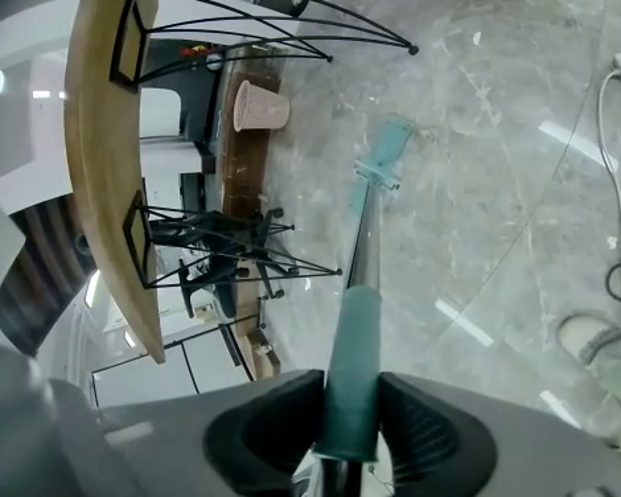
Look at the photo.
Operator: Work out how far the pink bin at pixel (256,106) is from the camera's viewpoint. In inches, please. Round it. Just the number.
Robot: 38
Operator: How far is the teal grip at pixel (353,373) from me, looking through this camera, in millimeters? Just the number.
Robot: 92
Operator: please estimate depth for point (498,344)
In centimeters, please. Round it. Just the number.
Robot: 35
